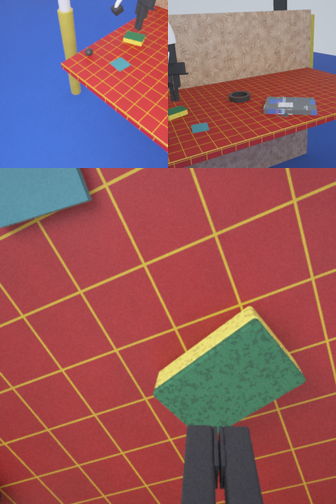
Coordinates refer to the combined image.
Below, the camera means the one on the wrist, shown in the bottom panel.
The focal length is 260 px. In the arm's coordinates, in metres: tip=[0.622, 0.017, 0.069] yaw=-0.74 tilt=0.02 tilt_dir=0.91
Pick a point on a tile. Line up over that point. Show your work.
Tile: pixel (24, 176)
Spot straight below the gripper: (215, 389)
Gap right in the image ~ -0.108 m
Gap up in the image ~ 0.123 m
Image right, in the arm's axes = (cos(yaw), sin(yaw)) = (cos(-0.74), sin(-0.74)) = (0.738, -0.674)
Image up, in the arm's axes = (-sin(yaw), cos(yaw)) = (0.674, 0.738)
Move = gap right * image right + gap up * image up = -0.108 * (0.738, -0.674) + 0.123 * (0.674, 0.738) = (0.003, 0.164) m
Goal = tip + move = (0.622, 0.017) + (0.003, 0.164) = (0.625, 0.181) m
Length of the move = sqrt(0.003**2 + 0.164**2) = 0.164 m
Lined up to begin with (within 0.02 m)? 0.164 >= 0.02, so no
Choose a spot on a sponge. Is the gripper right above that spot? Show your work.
Sponge: pixel (229, 374)
Spot straight below the gripper: (215, 389)
Gap right in the image ~ 0.008 m
Gap up in the image ~ 0.012 m
Image right, in the arm's axes = (cos(yaw), sin(yaw)) = (cos(-0.74), sin(-0.74)) = (0.738, -0.674)
Image up, in the arm's axes = (-sin(yaw), cos(yaw)) = (0.674, 0.738)
Move = gap right * image right + gap up * image up = 0.008 * (0.738, -0.674) + 0.012 * (0.674, 0.738) = (0.014, 0.003) m
Goal = tip + move = (0.622, 0.017) + (0.014, 0.003) = (0.636, 0.020) m
Length of the move = sqrt(0.014**2 + 0.003**2) = 0.014 m
Lined up (within 0.02 m)? 0.014 < 0.02, so yes
